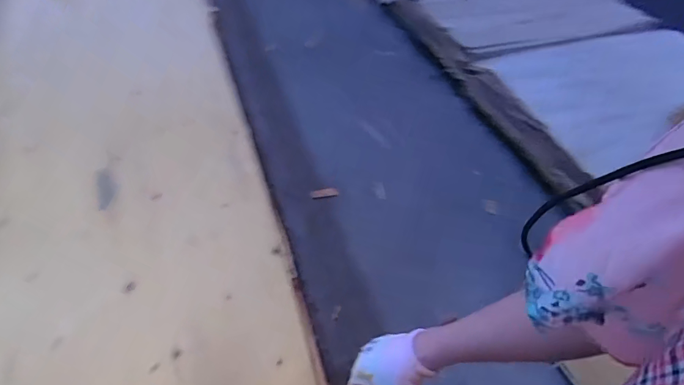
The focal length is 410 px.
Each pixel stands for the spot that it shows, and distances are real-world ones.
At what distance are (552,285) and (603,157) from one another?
1.820 metres

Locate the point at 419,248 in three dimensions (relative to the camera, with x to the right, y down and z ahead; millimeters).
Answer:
(413, 300, 2221)

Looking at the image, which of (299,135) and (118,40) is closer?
(118,40)

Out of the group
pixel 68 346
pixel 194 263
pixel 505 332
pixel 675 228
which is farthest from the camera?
pixel 194 263

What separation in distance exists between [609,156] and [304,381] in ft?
5.676

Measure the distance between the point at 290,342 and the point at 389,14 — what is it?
2292 millimetres

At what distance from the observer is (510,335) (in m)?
0.456

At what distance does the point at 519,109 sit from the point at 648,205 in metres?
1.859

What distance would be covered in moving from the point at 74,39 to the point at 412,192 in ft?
5.039

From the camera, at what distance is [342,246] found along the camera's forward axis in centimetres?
217.1

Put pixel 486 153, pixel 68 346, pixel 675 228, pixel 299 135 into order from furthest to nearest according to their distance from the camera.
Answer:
pixel 299 135, pixel 486 153, pixel 68 346, pixel 675 228

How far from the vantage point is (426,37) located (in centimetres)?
227.1

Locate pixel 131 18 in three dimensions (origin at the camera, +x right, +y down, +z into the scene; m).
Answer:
(-0.620, -0.514, 1.191)

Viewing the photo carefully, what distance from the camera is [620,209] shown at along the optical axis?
0.253 metres

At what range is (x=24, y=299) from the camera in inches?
23.87

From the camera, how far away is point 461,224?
2.101 metres

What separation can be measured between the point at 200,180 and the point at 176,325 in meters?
0.243

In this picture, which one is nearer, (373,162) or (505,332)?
(505,332)

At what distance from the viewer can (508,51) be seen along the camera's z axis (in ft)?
7.051

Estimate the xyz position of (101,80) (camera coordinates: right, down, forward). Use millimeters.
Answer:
(-746, -345, 1247)

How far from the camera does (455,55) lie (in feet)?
7.024

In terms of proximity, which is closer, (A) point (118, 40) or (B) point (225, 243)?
(B) point (225, 243)

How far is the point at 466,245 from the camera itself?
2161 millimetres
